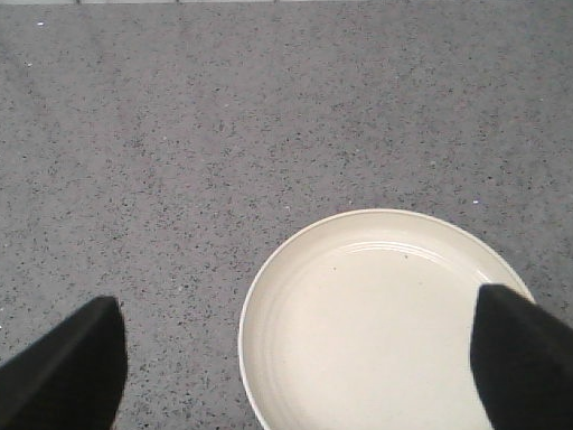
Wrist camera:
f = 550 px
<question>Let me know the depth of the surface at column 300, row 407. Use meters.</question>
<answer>The camera sees the surface at column 300, row 407 at a depth of 0.351 m.</answer>
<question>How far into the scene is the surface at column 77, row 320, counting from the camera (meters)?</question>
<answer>The depth of the surface at column 77, row 320 is 0.105 m.</answer>
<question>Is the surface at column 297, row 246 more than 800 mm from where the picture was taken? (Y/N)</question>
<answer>N</answer>
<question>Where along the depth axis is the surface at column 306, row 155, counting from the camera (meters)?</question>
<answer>The camera is separated from the surface at column 306, row 155 by 0.495 m.</answer>
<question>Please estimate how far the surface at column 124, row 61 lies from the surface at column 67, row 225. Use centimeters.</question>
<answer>The distance from the surface at column 124, row 61 to the surface at column 67, row 225 is 22.0 cm.</answer>
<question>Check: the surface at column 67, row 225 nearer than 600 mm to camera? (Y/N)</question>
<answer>Y</answer>
